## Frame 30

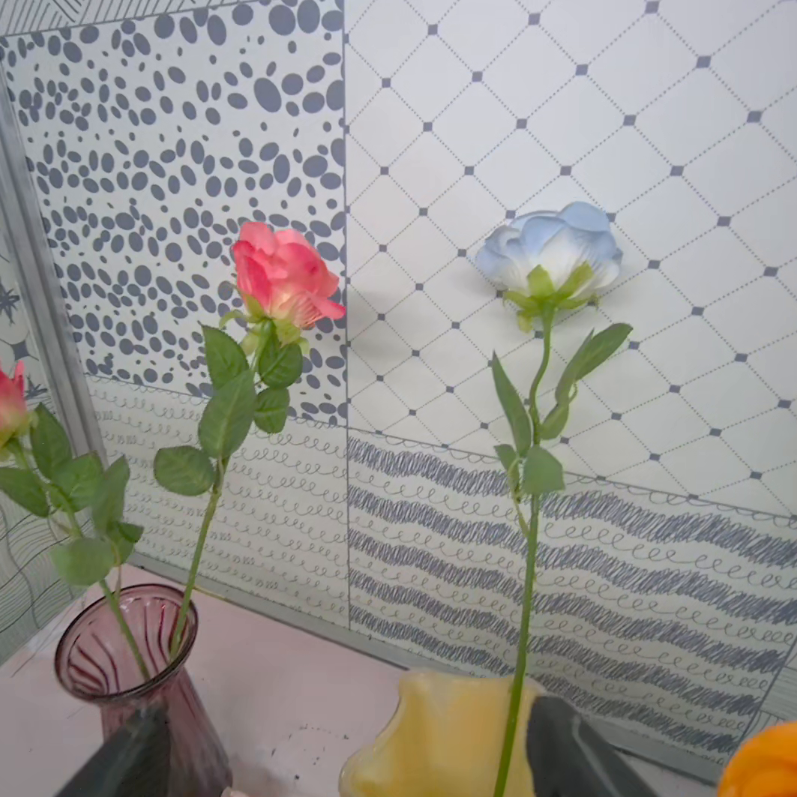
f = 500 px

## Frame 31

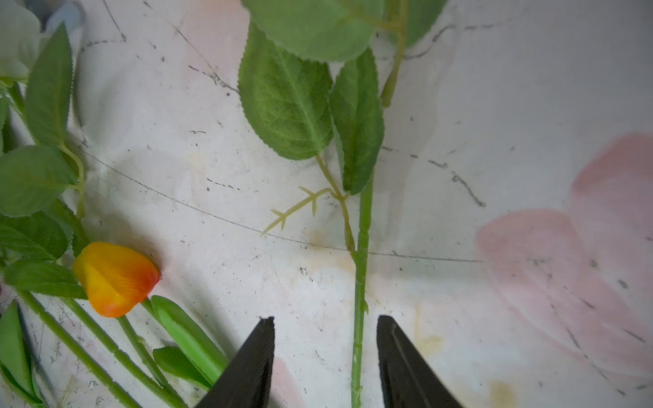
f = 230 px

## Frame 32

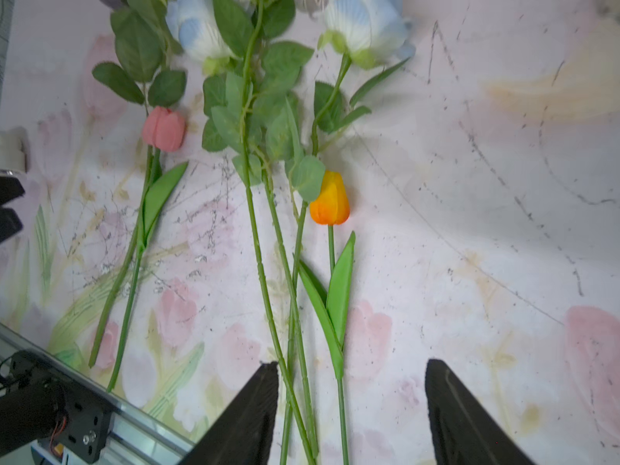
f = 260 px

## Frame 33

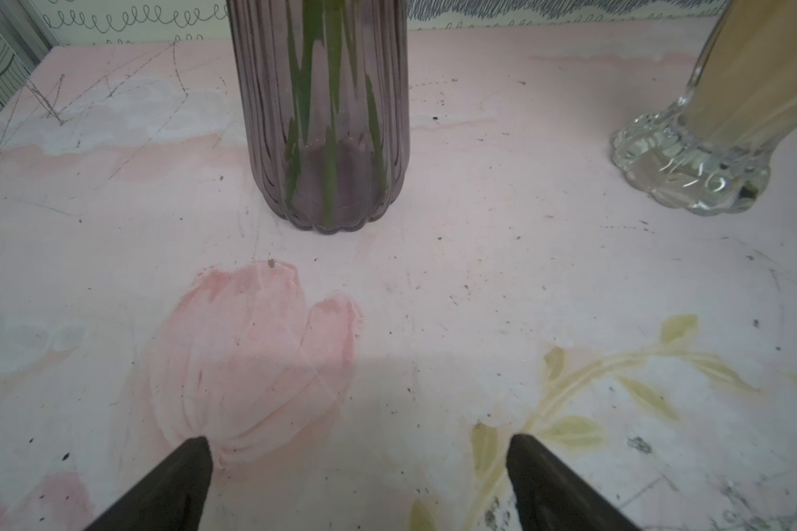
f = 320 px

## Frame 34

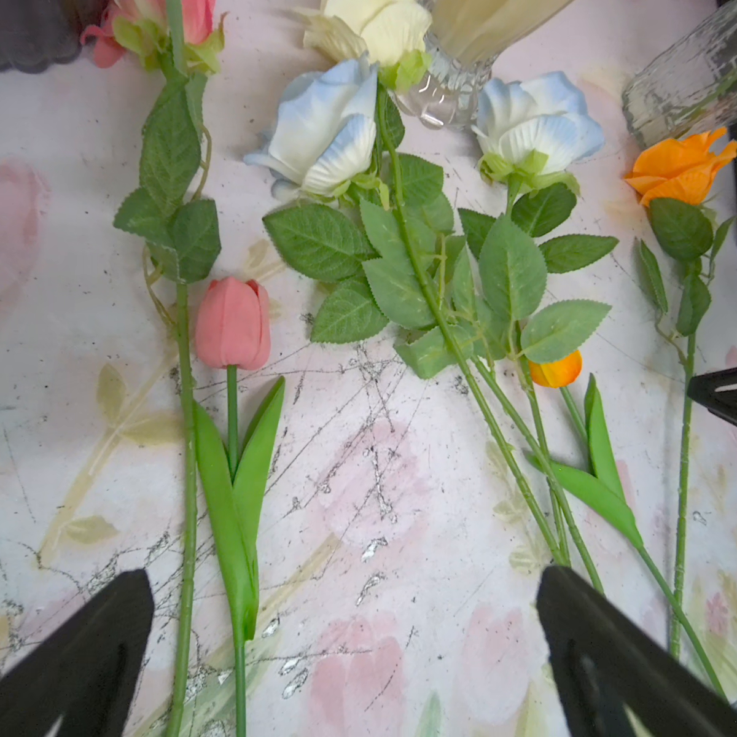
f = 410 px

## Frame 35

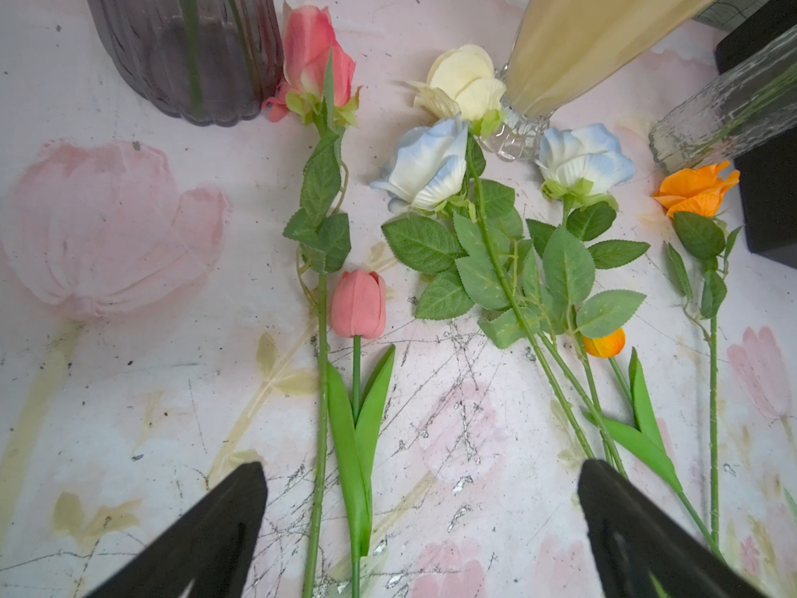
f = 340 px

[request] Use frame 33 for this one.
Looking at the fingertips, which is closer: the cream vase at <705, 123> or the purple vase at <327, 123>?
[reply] The purple vase
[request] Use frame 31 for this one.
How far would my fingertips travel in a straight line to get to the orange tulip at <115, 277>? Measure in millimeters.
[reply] 128 millimetres
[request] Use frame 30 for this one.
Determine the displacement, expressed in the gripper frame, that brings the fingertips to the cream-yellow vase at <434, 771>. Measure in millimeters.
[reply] Right: 56 millimetres, down: 231 millimetres, forward: 137 millimetres
